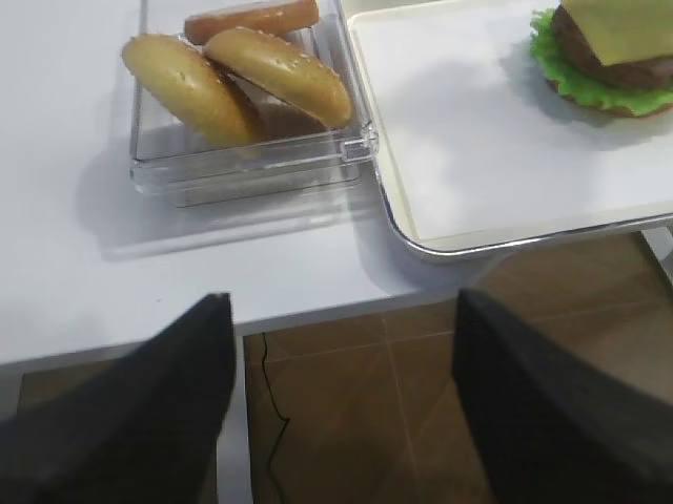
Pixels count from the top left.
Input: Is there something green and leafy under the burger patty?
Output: Yes, there is.
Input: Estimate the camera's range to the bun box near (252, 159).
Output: 297mm
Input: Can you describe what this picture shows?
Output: A gripper is over the edge of a white table that holds a clear container of bread-like items and a white tray with a partly built burger.
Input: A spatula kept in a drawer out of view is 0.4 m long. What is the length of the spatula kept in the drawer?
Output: 0.4 m
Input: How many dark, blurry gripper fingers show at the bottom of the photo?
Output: Two
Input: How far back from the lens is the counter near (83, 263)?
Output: 319mm
